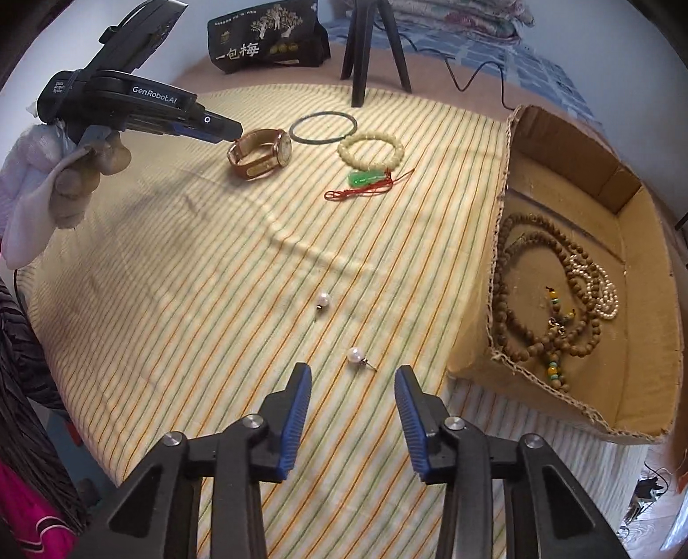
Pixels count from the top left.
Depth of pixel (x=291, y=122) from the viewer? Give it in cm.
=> 26.3 centimetres
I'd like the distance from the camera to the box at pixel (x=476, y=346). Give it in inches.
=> 3.8 inches
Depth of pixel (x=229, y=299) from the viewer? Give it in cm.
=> 16.8 centimetres
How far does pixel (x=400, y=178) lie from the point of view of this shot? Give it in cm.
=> 20.8 centimetres
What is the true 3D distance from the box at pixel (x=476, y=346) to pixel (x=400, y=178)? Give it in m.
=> 0.155 metres
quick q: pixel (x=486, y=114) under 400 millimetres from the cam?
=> yes
